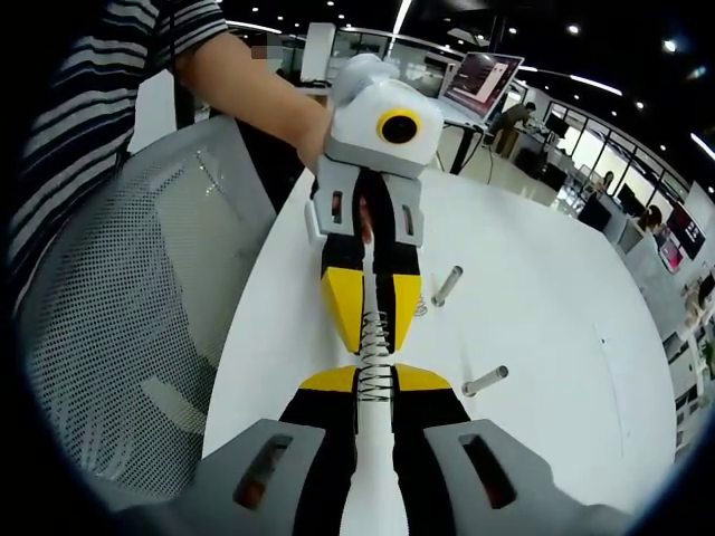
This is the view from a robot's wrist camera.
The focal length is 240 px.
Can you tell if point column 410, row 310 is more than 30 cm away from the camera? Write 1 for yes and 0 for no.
0
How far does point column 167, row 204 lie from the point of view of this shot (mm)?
171 mm.
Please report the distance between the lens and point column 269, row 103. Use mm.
188 mm.
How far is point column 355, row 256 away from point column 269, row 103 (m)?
0.193 m.
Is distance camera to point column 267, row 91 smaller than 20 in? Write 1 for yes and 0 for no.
1
